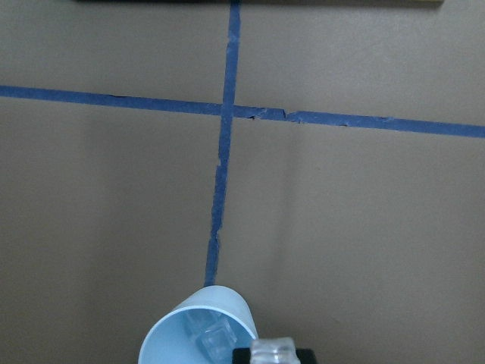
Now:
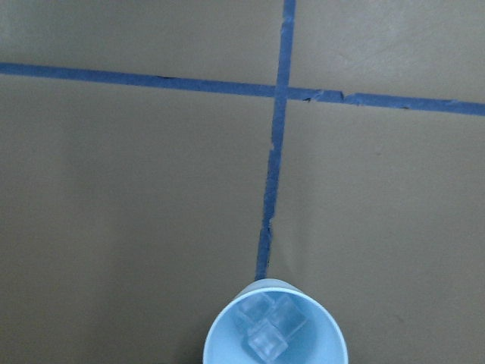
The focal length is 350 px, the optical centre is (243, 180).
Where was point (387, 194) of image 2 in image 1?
[325, 207]
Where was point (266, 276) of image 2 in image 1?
[214, 283]
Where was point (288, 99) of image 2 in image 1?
[234, 117]
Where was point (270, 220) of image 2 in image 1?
[218, 231]
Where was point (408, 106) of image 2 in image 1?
[347, 123]
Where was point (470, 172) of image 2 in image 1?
[403, 185]
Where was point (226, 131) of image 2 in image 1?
[176, 148]
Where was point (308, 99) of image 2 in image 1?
[253, 117]
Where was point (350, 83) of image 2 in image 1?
[292, 102]
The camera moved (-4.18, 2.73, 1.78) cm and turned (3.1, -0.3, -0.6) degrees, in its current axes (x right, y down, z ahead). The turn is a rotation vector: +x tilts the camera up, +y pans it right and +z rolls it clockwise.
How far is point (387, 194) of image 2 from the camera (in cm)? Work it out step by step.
Same point in image 1: (325, 207)
Lens distortion: small
Corrected for the turn = (325, 207) rotated by (-3.1, 0.3, 0.6) degrees = (327, 227)
Disparity in x = 327 - 387 = -60 px
Pixels from centre = 327 - 243 = 84 px
Depth = (focal length * move right - pixels from centre * move ahead) / disparity = (350 * (-4.18) - 84 * 1.78) / (-60) = (-1463 - 149.52) / (-60) = -1612.52 / (-60) = 26.9 cm
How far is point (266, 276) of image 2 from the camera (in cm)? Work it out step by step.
Same point in image 1: (214, 283)
Lens distortion: small
Corrected for the turn = (214, 283) rotated by (-3.1, 0.3, 0.6) degrees = (214, 304)
Disparity in x = 214 - 266 = -52 px
Pixels from centre = 214 - 243 = -29 px
Depth = (focal length * move right - pixels from centre * move ahead) / disparity = (350 * (-4.18) - (-29) * 1.78) / (-52) = (-1463 - (-51.62)) / (-52) = -1411.38 / (-52) = 27.1 cm
